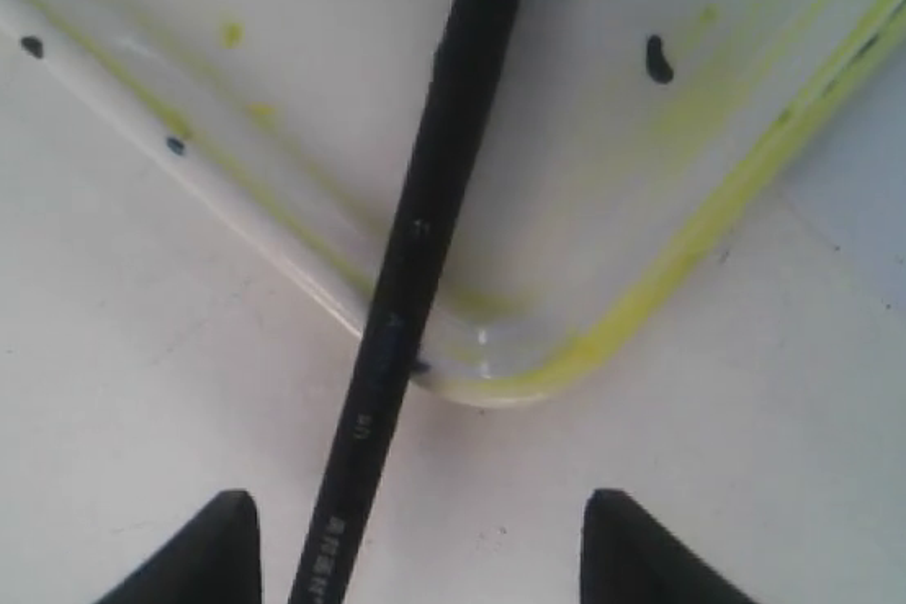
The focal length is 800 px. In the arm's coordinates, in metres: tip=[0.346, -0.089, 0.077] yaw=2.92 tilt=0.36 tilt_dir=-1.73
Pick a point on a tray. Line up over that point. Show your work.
Tray: pixel (661, 95)
Going straight down, the gripper lands at: (422, 478)
Error right in the picture ≈ 0.050 m
Error up in the picture ≈ 0.083 m
Picture right, in the arm's axes = (cos(yaw), sin(yaw)) = (cos(2.92), sin(2.92)) = (-0.976, 0.220)
Picture up, in the arm's axes = (-sin(yaw), cos(yaw)) = (-0.220, -0.976)
Move = error right × picture right + error up × picture up = 0.050 × (-0.976, 0.220) + 0.083 × (-0.220, -0.976) = (-0.067, -0.070) m
Goal = tip + move = (0.346, -0.089) + (-0.067, -0.070) = (0.279, -0.159) m
Distance to move = √((-0.067)² + (-0.070)²) = 0.097 m
Already lined up (within 0.02 m)? 0.097 ≥ 0.02, so no
